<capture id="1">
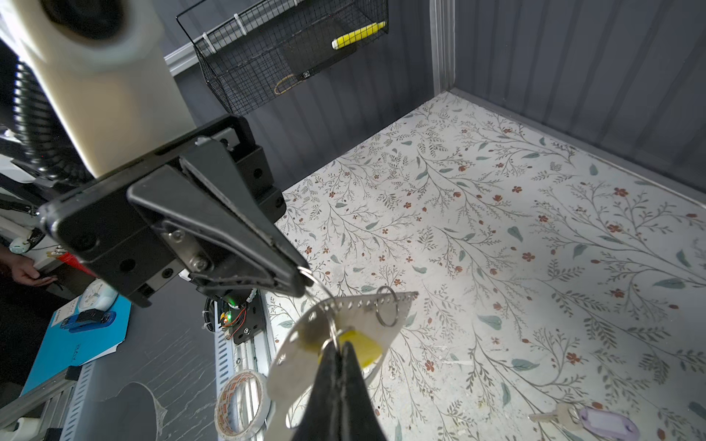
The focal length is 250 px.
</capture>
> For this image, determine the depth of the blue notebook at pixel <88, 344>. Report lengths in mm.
Approximately 642 mm
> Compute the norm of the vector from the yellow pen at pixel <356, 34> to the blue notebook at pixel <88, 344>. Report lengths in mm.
Approximately 957 mm
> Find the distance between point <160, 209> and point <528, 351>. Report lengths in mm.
Approximately 450 mm
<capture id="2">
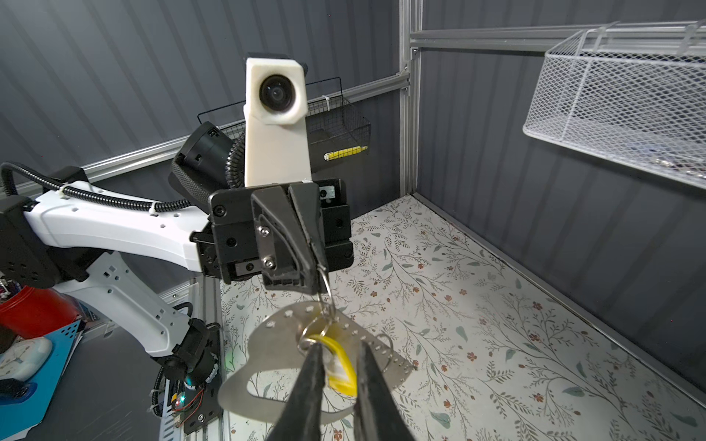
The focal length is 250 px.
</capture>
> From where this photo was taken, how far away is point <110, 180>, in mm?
Approximately 571 mm
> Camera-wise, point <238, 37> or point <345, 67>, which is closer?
Point <238, 37>
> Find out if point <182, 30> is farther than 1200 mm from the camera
No
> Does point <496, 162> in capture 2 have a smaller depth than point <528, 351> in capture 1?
No
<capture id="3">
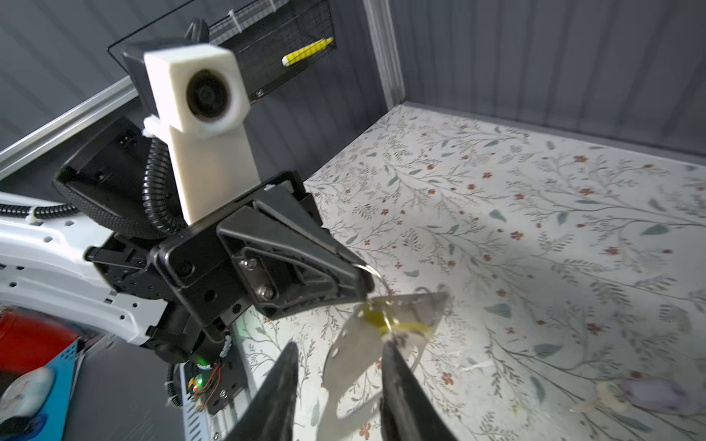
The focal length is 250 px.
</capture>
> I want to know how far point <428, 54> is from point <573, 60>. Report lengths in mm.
Approximately 323 mm
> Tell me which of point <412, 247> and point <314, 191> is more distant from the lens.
Point <314, 191>
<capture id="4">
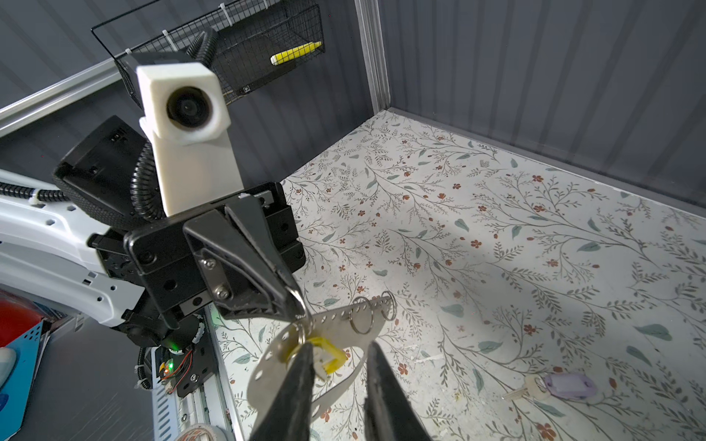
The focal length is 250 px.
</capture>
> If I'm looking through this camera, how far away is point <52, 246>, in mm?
Approximately 238 mm
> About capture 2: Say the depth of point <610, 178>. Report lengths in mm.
Approximately 424 mm
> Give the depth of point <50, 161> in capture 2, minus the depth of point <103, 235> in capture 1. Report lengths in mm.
410 mm
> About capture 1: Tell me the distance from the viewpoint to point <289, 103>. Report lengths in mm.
Approximately 674 mm
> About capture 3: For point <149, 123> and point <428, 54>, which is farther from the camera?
Point <428, 54>
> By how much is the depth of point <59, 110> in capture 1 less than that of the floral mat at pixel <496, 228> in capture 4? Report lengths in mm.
358 mm
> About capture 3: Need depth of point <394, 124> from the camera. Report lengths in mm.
Approximately 737 mm
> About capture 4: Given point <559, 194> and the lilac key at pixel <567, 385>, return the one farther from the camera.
Point <559, 194>
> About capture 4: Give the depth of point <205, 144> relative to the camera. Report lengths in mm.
Approximately 148 mm
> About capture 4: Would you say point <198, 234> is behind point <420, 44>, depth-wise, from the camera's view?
No
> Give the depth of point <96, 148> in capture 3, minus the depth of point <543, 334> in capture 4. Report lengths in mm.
-179 mm
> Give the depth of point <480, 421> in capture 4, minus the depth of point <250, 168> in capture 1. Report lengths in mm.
141 mm
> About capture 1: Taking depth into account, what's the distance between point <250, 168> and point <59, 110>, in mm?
Approximately 82 mm
